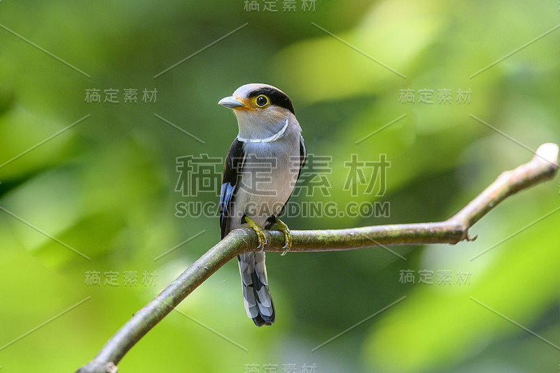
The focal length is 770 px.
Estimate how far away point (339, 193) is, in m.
0.590
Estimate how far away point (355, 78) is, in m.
0.603
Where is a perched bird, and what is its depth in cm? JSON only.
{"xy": [260, 182], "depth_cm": 48.5}
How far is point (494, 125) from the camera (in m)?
0.566
